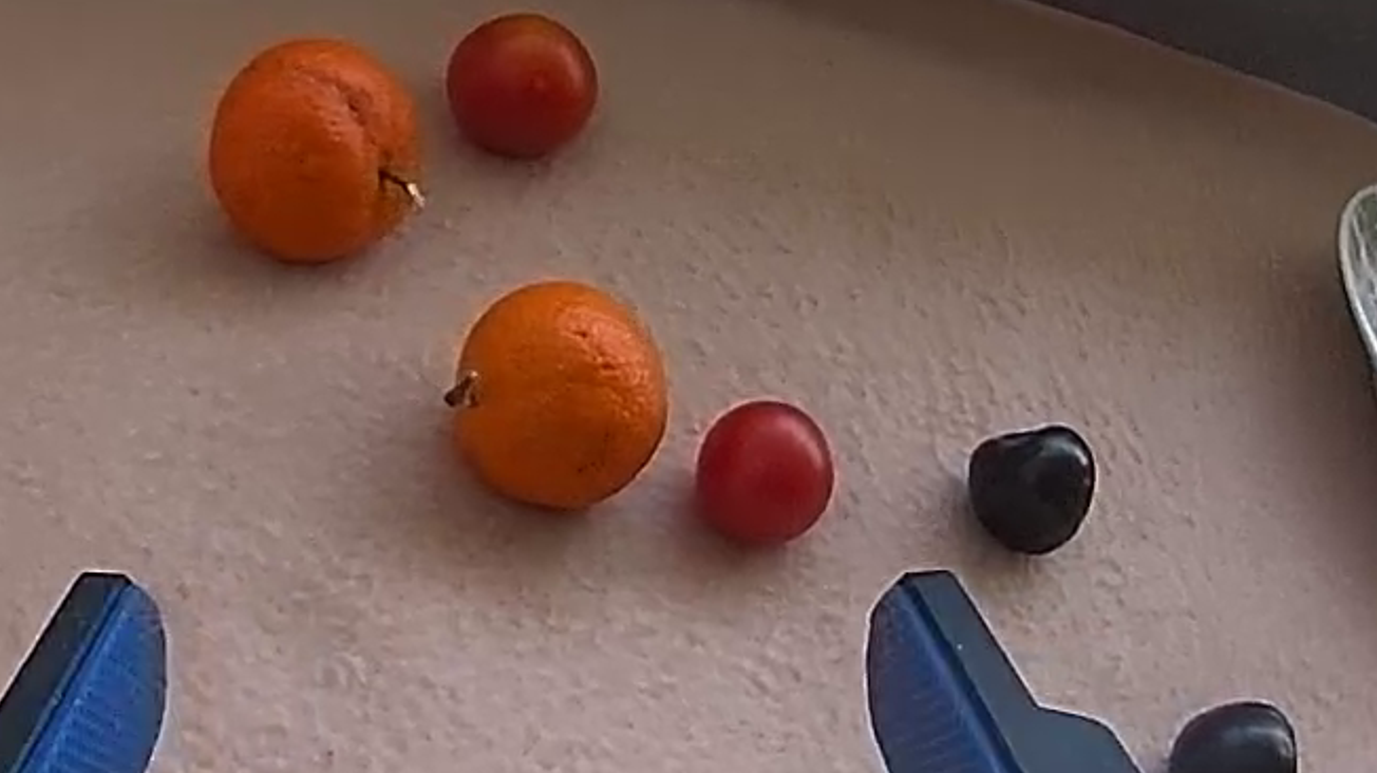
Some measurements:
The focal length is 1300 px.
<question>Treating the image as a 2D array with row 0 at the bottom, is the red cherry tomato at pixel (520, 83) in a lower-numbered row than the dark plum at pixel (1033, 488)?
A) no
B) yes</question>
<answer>A) no</answer>
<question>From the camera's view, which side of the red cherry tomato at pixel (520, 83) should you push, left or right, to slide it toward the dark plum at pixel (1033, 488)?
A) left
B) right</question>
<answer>A) left</answer>
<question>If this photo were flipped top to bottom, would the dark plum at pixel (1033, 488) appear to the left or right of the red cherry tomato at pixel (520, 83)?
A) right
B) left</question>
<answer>A) right</answer>
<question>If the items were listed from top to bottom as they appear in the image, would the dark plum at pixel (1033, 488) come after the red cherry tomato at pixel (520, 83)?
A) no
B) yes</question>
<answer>B) yes</answer>
